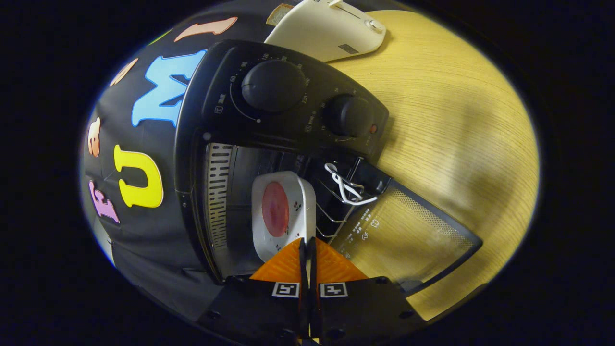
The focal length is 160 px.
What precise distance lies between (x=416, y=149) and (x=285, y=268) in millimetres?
161

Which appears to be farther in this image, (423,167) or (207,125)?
(423,167)

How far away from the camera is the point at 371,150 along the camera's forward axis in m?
0.139

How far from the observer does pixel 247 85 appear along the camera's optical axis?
0.206 ft

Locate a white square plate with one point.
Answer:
[294, 192]

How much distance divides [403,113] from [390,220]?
13.0cm

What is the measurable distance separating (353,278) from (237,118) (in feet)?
0.428

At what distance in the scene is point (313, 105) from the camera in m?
0.090

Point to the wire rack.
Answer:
(336, 211)

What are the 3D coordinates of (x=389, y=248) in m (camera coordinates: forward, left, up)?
(0.125, -0.079, -0.084)

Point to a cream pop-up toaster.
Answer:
(332, 29)

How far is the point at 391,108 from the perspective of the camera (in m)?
0.145

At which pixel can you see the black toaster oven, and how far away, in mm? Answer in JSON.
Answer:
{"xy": [288, 96], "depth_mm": 75}

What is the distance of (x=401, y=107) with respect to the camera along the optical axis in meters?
0.136

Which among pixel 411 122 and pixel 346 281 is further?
pixel 411 122

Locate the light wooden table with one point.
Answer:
(456, 120)

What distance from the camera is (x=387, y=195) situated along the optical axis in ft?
0.460

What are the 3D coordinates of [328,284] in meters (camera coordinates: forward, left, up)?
(0.063, -0.009, -0.067)

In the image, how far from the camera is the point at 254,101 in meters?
0.069

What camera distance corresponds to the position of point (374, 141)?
0.443ft

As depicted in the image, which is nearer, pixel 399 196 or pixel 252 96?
pixel 252 96

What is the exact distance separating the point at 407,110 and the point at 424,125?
0.096ft
